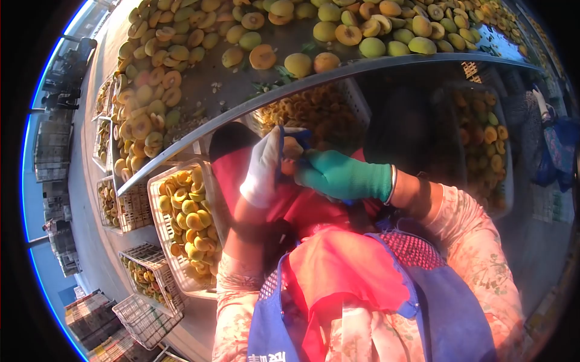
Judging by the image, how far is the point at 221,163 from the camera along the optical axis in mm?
375

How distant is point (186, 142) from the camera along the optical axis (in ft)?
1.14

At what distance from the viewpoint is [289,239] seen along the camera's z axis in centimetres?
32.4

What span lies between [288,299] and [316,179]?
168 mm

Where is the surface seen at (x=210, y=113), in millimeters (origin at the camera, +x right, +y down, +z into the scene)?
(-227, -166, 382)

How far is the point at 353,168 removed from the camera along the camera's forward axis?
0.26m

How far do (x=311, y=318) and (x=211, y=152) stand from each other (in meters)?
0.41

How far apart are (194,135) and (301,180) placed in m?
0.26

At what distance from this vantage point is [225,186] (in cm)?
38.9

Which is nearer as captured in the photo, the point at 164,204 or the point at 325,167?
the point at 325,167

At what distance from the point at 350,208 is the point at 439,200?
151mm

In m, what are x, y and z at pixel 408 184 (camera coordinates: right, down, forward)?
(0.149, 0.003, 0.236)

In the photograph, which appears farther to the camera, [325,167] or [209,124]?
[209,124]

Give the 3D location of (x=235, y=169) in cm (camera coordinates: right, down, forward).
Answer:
(-14.6, -2.8, 37.5)

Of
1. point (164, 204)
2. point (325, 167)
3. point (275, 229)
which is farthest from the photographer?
point (164, 204)

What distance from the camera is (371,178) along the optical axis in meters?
0.24

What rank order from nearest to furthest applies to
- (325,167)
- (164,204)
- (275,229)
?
1. (325,167)
2. (275,229)
3. (164,204)

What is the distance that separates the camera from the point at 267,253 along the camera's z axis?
12.07 inches

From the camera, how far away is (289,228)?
32.8 cm

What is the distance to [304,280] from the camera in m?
0.20

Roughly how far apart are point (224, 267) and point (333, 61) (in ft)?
1.47

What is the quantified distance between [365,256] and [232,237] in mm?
229
